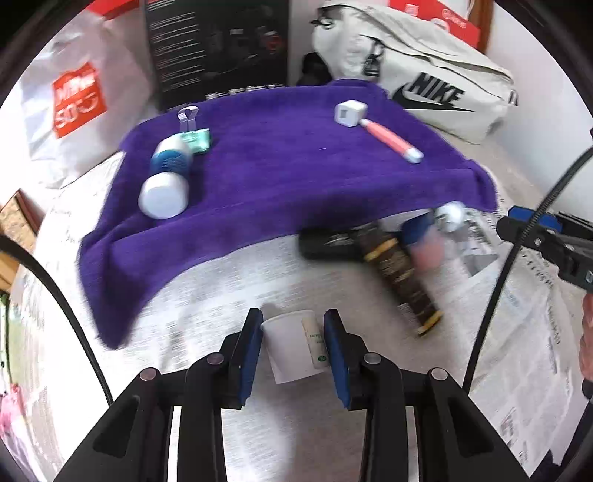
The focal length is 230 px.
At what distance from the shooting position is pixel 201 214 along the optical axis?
12.0 centimetres

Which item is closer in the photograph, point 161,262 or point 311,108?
point 161,262

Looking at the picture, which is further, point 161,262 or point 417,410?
point 161,262

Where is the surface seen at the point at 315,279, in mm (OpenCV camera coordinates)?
(14, 14, 143)

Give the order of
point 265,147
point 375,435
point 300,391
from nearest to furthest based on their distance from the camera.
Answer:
point 375,435, point 300,391, point 265,147

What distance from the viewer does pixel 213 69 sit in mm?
236

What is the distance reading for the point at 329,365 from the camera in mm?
96

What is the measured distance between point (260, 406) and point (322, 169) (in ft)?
0.614

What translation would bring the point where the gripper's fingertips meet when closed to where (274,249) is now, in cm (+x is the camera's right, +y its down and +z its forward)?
(-1.2, -4.0, 2.3)

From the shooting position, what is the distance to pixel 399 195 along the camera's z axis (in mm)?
150

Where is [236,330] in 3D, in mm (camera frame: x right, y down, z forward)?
(-33, 43, 125)

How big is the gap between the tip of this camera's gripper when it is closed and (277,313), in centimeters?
0.9

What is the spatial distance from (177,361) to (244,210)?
0.323ft

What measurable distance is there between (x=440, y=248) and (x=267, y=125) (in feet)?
0.733

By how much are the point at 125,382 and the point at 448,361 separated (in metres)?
0.211

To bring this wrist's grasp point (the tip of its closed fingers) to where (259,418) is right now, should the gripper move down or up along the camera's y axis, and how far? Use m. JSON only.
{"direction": "down", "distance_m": 0.051}

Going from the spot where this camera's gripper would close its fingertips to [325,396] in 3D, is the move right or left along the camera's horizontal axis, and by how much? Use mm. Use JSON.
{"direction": "right", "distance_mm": 18}

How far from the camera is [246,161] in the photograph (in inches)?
7.74

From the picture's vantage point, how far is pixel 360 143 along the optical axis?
219mm

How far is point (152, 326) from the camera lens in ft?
0.405

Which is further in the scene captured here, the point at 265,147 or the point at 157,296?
the point at 265,147

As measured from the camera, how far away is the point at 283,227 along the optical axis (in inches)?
5.63

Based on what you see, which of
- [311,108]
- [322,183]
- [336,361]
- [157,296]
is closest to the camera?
[336,361]

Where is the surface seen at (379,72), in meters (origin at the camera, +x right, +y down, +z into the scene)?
(0.124, -0.265, 0.227)

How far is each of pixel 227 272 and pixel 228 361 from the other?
0.076 metres

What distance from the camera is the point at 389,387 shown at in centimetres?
6.1

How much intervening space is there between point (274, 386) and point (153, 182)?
0.156 metres
